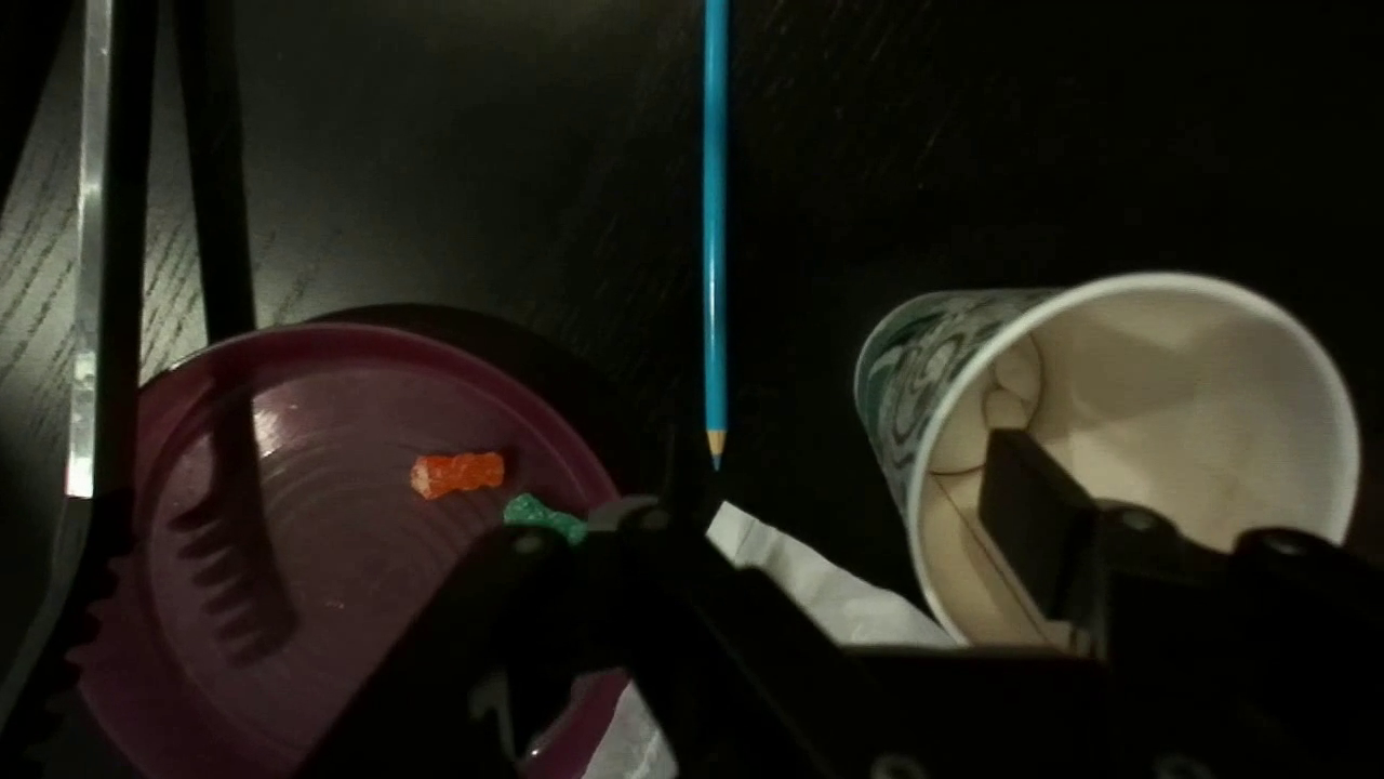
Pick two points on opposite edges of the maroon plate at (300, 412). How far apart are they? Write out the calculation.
Physical size ≈ 17.2 cm
Opposite edges: (83, 695), (477, 358)
Apparent size = √((477 − 83)² + (695 − 358)²) = 518 px
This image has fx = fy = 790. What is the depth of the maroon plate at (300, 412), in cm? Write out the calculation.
Depth = focal length × physical size / apparent size = 790 × 17.2 / 518 = 26.2 cm
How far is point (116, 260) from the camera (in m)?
0.218
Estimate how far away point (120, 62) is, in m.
0.212
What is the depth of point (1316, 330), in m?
0.266
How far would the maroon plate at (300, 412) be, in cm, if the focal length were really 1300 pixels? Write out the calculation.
Depth = focal length × physical size / apparent size = 1300 × 17.2 / 518 = 43.2 cm
